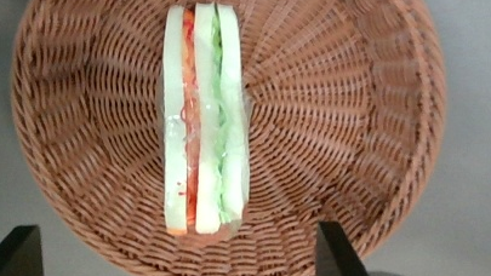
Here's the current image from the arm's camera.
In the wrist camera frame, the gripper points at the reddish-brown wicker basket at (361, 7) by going up.
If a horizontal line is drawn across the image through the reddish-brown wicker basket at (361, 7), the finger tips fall below it.
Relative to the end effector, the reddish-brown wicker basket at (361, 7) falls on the right.
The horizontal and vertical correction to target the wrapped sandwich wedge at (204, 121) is 1.0 cm to the left and 0.4 cm up.
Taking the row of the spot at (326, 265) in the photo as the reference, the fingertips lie above it.
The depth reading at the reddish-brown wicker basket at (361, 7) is 32.0 cm.
